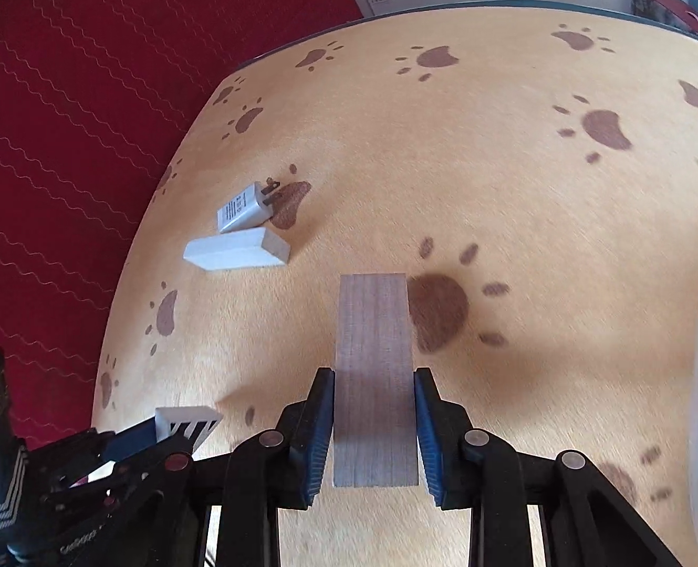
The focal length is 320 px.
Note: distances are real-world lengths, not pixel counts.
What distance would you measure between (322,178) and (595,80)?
24.5 centimetres

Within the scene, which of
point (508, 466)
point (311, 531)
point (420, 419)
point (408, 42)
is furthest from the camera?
point (408, 42)

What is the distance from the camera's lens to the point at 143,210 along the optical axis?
0.39m

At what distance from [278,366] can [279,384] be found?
12 millimetres

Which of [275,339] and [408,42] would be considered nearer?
[275,339]

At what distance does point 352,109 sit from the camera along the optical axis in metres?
0.26

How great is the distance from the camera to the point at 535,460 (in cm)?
6.6

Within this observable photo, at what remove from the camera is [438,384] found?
154mm

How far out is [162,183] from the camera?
0.39 m

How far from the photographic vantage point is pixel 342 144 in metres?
0.24

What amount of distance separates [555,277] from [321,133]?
21.8 centimetres

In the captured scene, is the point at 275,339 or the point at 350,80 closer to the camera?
the point at 275,339

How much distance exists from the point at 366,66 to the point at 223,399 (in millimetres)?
327

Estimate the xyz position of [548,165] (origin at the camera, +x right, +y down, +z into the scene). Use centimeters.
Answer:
(12.3, -7.6, 16.5)

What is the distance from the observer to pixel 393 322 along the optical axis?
0.422 ft

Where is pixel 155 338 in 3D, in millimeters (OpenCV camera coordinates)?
(-189, 52, 271)

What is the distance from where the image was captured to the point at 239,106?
0.36m

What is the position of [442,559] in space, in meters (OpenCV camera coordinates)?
(0.045, 0.144, 0.118)

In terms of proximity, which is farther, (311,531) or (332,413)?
(311,531)

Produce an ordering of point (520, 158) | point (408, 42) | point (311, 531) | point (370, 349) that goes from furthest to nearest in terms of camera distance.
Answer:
point (408, 42) > point (520, 158) > point (311, 531) > point (370, 349)

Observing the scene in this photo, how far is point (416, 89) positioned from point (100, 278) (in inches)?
16.88

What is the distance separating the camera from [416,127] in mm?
218

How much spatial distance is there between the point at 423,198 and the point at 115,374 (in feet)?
1.21
